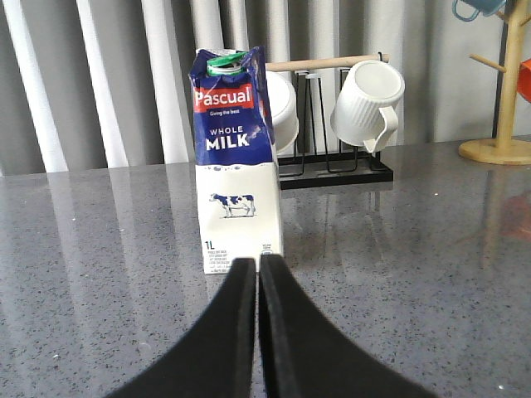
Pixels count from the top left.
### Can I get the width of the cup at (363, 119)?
82 mm.

